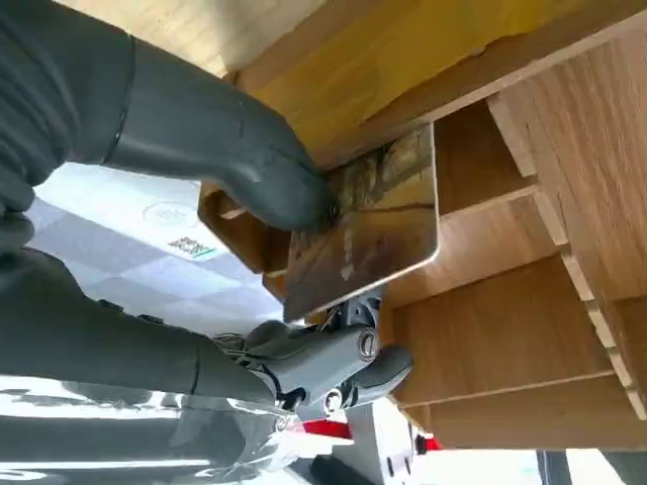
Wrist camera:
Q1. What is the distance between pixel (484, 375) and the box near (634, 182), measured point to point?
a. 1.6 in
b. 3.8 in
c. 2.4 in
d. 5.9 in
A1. b.

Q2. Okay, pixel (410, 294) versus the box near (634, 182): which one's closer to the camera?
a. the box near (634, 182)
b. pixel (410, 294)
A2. a.

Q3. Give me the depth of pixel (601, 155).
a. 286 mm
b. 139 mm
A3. b.

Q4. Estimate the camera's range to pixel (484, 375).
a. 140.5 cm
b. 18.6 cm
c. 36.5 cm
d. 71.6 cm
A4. b.

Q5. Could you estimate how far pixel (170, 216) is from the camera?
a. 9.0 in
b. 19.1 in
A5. a.

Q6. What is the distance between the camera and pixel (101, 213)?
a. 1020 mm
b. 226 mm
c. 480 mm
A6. b.

